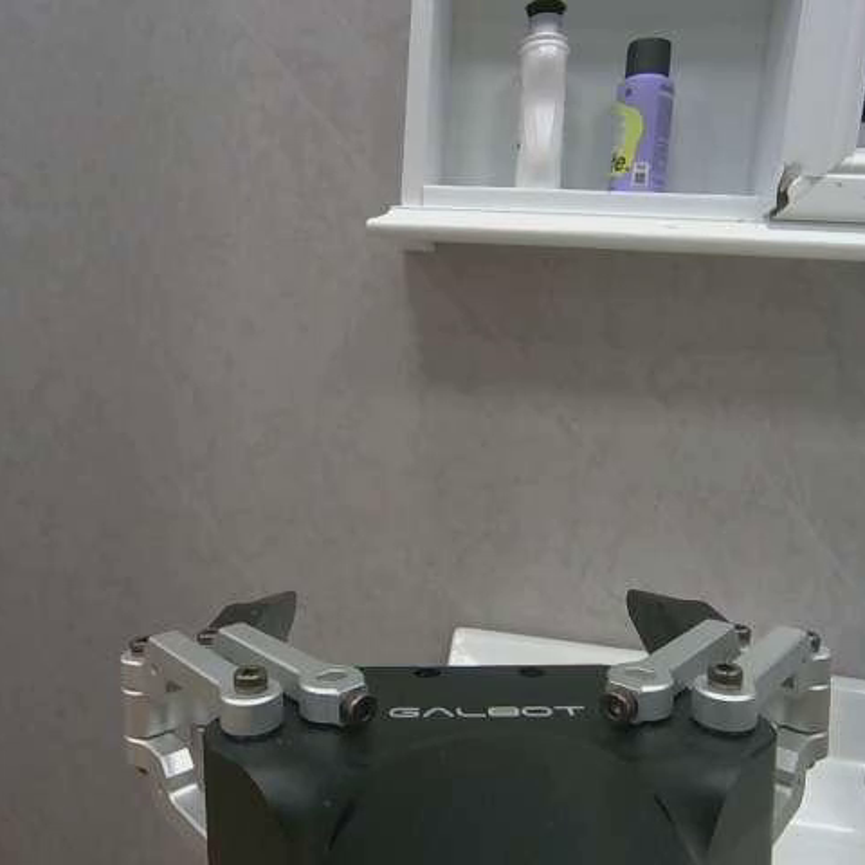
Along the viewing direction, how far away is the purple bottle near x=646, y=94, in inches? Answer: 21 in
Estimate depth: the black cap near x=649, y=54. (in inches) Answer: 21 in
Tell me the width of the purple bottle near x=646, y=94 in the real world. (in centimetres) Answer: 4 cm
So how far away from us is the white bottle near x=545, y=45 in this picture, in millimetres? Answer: 547 mm
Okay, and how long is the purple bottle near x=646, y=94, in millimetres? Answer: 116 mm
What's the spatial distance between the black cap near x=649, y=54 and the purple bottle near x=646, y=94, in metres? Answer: 0.03 m
